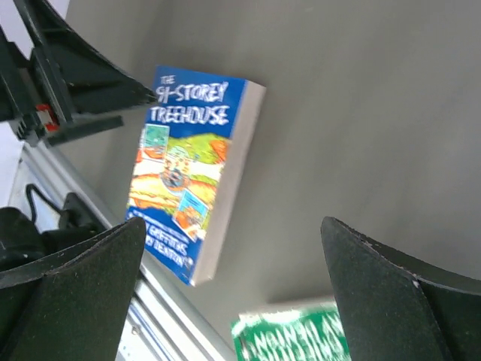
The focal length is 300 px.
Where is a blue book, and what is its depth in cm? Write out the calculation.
Position in the image: (196, 137)
Edge pixels: (161, 262), (212, 74)
Apparent size = √((212 - 161)² + (262 - 74)²) = 195 px
Actual size ≈ 19.3 cm
Distance from the camera = focal length × actual size / apparent size = 300 × 19.3 / 195 = 29.7 cm
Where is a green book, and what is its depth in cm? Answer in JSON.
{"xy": [258, 336], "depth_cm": 21.2}
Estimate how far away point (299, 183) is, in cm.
25.0
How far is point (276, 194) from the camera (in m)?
0.26
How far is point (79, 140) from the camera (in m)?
0.45
